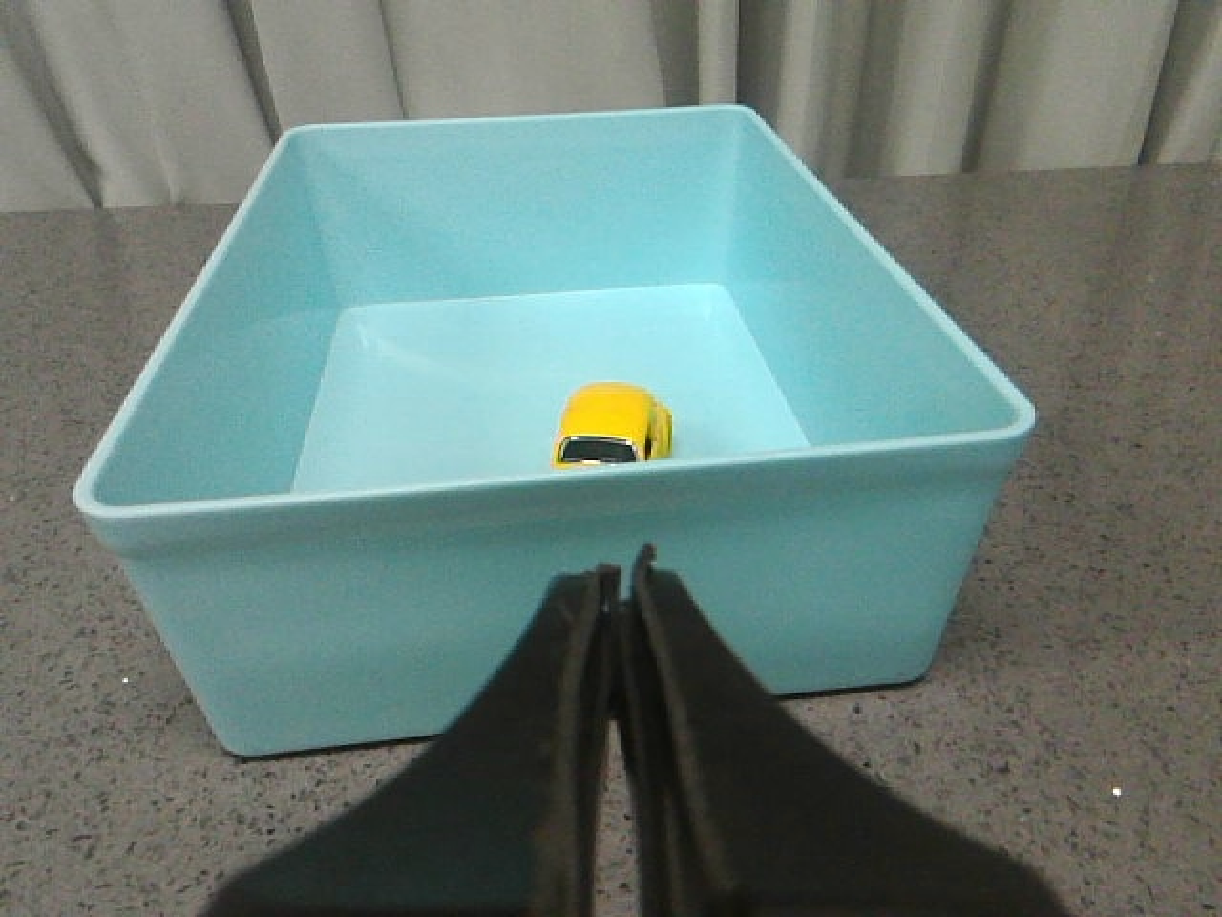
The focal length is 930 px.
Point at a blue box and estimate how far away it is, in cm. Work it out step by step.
Position in the image: (573, 545)
Edge pixels: (86, 464), (991, 362)
Span in pixels = sqrt((991 - 86)**2 + (464 - 362)**2) = 911 px
Actual span ~ 24.0 cm
Depth = focal length * actual span / span in pixels = 930 * 24.0 / 911 = 24.5 cm
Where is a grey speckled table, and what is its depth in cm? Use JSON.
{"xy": [1108, 629], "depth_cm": 31.6}
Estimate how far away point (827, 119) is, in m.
0.713
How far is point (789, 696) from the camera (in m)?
0.295
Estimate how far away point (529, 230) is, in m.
0.510
